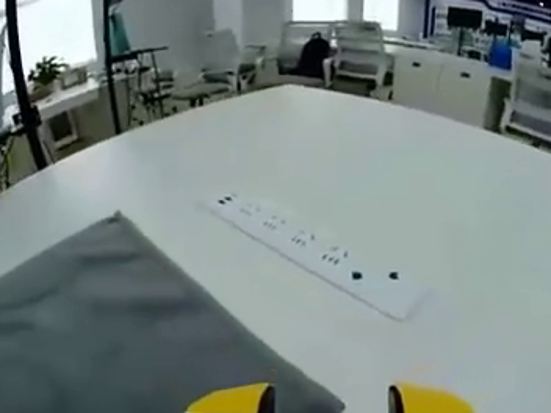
Prompt: what is distance of the tabletop at (507, 282) to the camera
[cm] A rough figure will do. Spell it out.
Response: Twenty-five centimetres.

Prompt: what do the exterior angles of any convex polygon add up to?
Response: 360 degrees

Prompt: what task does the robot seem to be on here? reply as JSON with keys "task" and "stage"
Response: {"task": "tabletop manipulation, probably with the long white strip or the grey cloth", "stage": "nothing grasped yet"}

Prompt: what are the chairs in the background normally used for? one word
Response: sitting

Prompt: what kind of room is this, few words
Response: an office or lab space

Prompt: How far is the white power strip at (312, 251) from me, looking through this camera (cm)? A rough figure will do. Spell it out.
Response: Thirty-two centimetres.

